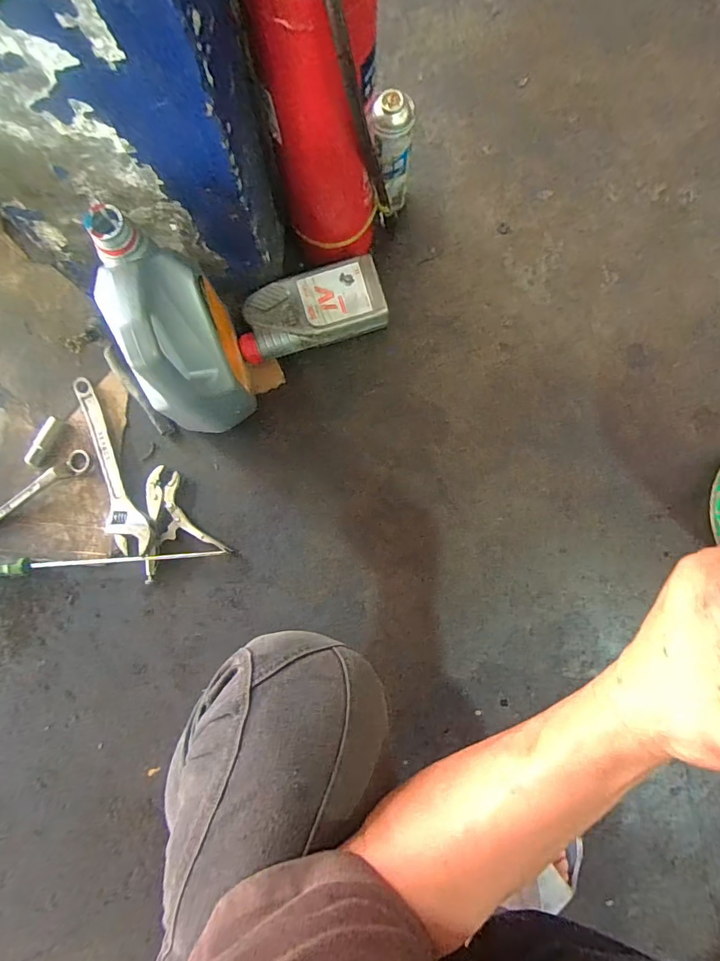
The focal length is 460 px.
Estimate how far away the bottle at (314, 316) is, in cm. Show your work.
Edge pixels: (240, 339), (386, 297)
Real size across the view ≈ 23.2 cm
Size in the image = √((386 − 240)² + (339 − 297)²) = 152 px
Distance = focal length × real size / size in the image = 460 × 23.2 / 152 = 70.2 cm
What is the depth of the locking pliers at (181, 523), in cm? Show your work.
Edge pixels: (152, 471), (151, 580)
Real size across the view ≈ 16.6 cm
Size in the image = √((152 − 151)² + (580 − 471)²) = 109 px
Distance = focal length × real size / size in the image = 460 × 16.6 / 109 = 70.1 cm
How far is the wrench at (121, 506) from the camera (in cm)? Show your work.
Edge pixels: (74, 382), (144, 555)
Real size across the view ≈ 28.5 cm
Size in the image = √((144 − 74)² + (555 − 382)²) = 187 px
Distance = focal length × real size / size in the image = 460 × 28.5 / 187 = 70.1 cm
